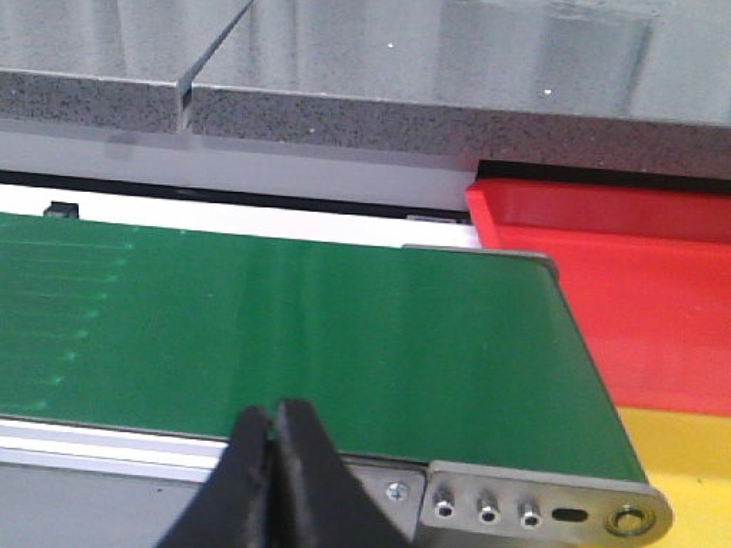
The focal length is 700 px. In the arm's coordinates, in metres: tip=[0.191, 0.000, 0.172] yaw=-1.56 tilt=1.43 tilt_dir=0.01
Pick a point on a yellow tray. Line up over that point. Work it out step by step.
Yellow tray: at (688, 512)
Where the gripper would land: below the image
Error right in the image ≈ 0.183 m
Error up in the image ≈ 0.135 m
Image right, in the arm's axes = (cos(yaw), sin(yaw)) = (cos(-1.56), sin(-1.56)) = (0.011, -1.000)
Image up, in the arm's axes = (-sin(yaw), cos(yaw)) = (1.000, 0.011)
Move = error right * image right + error up * image up = 0.183 * (0.011, -1.000) + 0.135 * (1.000, 0.011) = (0.137, -0.182) m
New position = tip + move = (0.191, 0.000) + (0.137, -0.182) = (0.328, -0.182) m
Distance to move = sqrt(0.137^2 + (-0.182)^2) = 0.228 m
Lined up already (within 0.02 m)? 0.228 >= 0.02, so no
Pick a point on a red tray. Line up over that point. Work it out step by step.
Red tray: at (631, 276)
Where the gripper would land: below the image
Error right in the image ≈ 0.246 m
Error up in the image ≈ 0.336 m
Image right, in the arm's axes = (cos(yaw), sin(yaw)) = (cos(-1.56), sin(-1.56)) = (0.011, -1.000)
Image up, in the arm's axes = (-sin(yaw), cos(yaw)) = (1.000, 0.011)
Move = error right * image right + error up * image up = 0.246 * (0.011, -1.000) + 0.336 * (1.000, 0.011) = (0.339, -0.242) m
New position = tip + move = (0.191, 0.000) + (0.339, -0.242) = (0.530, -0.242) m
Distance to move = sqrt(0.339^2 + (-0.242)^2) = 0.417 m
Lined up already (within 0.02 m)? 0.417 >= 0.02, so no
